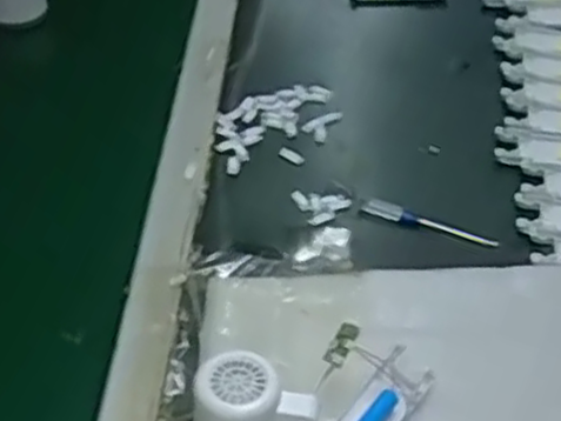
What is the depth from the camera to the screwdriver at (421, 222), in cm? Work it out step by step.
Edge pixels: (362, 204), (499, 245)
True size across the line of sight ≈ 12.2 cm
Apparent size = sqrt((499 - 362)^2 + (245 - 204)^2) = 143 px
Focal length ≈ 870 px
Depth = focal length * true size / apparent size = 870 * 12.2 / 143 = 74.2 cm
